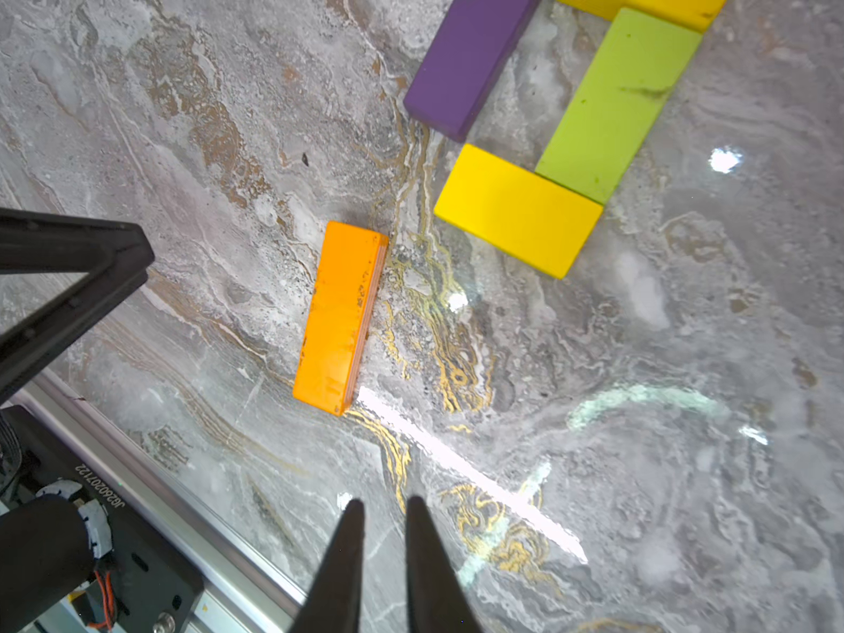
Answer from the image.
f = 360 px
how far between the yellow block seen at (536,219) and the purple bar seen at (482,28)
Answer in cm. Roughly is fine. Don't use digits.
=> Seven centimetres
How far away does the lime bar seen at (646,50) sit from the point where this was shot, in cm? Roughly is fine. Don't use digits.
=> Thirteen centimetres
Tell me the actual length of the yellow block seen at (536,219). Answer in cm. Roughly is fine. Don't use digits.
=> Six centimetres
